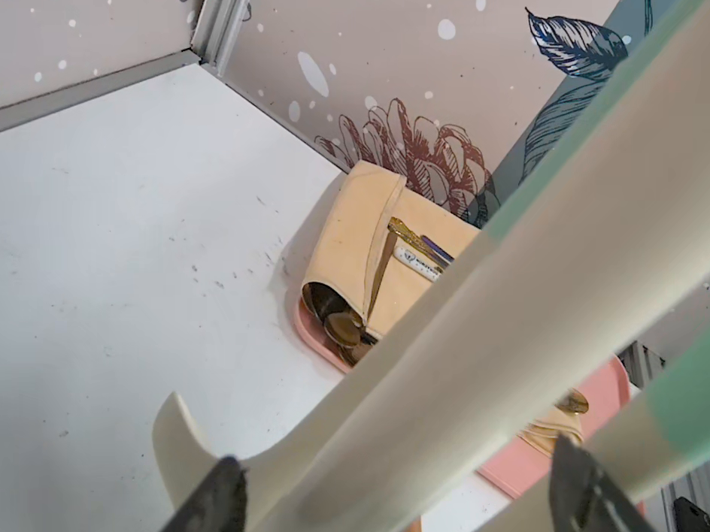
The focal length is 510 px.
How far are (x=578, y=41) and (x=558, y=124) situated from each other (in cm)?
9.7

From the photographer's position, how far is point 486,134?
0.64 m

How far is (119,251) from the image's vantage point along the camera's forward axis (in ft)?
1.42

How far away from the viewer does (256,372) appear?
420 mm

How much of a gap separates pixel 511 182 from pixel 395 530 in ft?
2.03

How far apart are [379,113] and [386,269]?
0.781 feet

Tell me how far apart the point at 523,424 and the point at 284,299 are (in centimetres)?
40.5

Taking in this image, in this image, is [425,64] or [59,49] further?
[425,64]

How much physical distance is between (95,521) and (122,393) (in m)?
0.07

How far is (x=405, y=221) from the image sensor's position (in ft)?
2.05

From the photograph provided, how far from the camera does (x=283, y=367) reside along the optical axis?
43.3 cm

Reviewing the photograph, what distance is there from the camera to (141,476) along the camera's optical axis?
1.124 feet

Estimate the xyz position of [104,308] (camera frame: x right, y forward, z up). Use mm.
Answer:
(-179, 396, -25)

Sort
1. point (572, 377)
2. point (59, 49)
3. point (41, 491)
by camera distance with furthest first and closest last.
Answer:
point (59, 49), point (41, 491), point (572, 377)

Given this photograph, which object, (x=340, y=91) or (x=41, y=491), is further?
(x=340, y=91)

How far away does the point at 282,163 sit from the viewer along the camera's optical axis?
60.0 centimetres

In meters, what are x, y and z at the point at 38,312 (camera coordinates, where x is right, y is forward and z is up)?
(-0.211, 0.374, -0.025)

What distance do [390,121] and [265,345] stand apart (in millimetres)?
368

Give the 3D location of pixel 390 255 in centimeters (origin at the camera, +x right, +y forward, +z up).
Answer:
(4.3, 57.2, 1.4)

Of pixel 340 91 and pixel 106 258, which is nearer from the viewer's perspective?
pixel 106 258

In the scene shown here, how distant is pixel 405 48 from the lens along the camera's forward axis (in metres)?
0.62

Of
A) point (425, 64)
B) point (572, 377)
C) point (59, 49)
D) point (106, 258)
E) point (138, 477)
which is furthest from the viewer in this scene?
point (425, 64)

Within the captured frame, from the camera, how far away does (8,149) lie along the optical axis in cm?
44.2
